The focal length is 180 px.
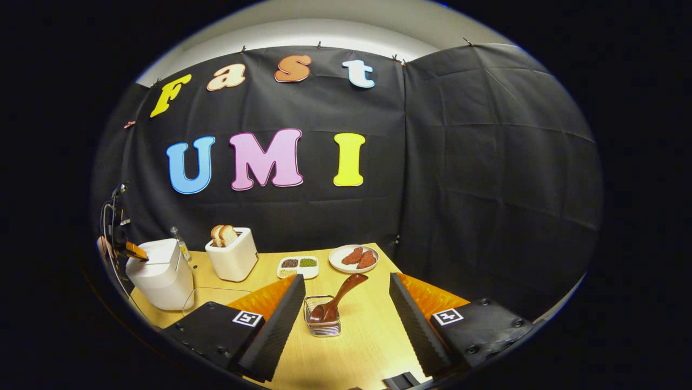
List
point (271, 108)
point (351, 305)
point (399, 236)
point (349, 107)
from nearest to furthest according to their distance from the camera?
1. point (351, 305)
2. point (271, 108)
3. point (349, 107)
4. point (399, 236)

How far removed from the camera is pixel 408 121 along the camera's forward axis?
94.8 centimetres

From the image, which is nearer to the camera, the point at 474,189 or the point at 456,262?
the point at 474,189

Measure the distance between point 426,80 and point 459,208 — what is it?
2.923 ft

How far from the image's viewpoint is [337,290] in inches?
19.20

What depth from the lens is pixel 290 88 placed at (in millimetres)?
703

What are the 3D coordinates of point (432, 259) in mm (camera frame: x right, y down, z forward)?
(474, 385, 844)

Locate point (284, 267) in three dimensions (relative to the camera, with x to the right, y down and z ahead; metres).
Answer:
(-0.245, 0.299, 0.594)

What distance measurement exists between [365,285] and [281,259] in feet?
1.252

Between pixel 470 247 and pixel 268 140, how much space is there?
1127 mm

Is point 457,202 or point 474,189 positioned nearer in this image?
point 474,189

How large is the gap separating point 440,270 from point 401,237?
1.178 ft

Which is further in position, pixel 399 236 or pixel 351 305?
pixel 399 236

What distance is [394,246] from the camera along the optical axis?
1085mm

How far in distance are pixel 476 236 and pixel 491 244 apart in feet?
0.317

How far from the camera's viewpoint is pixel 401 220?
105.7 cm

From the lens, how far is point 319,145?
0.819 metres

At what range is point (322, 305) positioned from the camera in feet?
1.057

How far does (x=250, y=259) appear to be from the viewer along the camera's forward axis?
1.877 feet

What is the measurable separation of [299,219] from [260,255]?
287mm

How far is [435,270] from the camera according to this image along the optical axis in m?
0.816

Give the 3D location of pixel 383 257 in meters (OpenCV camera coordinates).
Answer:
(0.144, 0.269, 0.673)

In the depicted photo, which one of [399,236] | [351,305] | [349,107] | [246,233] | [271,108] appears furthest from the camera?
[399,236]
